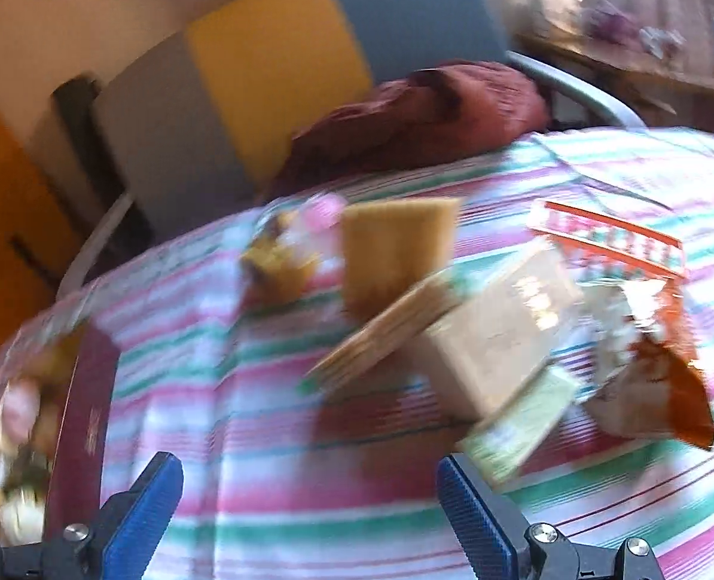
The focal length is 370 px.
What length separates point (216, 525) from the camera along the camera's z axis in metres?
0.188

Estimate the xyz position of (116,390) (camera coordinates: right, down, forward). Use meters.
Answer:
(-0.244, 0.096, 0.309)

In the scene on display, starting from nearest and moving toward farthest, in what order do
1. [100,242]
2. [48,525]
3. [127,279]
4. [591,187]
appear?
[48,525] < [591,187] < [127,279] < [100,242]

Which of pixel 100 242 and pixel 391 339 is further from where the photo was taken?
pixel 100 242

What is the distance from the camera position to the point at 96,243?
2.659ft

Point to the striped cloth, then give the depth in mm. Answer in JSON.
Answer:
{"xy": [310, 533], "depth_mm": 174}

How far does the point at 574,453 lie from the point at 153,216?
3.874 feet

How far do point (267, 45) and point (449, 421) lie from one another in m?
0.905

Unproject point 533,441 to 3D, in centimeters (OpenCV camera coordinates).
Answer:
(8.6, 6.8, 15.1)

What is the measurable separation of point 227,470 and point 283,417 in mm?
54

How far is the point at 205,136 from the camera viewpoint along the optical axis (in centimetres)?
88.3

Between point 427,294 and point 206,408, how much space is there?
0.641ft

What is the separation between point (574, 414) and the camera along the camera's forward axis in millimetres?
181

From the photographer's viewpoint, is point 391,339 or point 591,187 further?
point 591,187

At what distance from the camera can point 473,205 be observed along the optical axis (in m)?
0.347

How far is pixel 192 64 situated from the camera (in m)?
0.765

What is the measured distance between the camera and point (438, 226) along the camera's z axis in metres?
0.221

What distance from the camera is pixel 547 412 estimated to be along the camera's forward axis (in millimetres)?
159
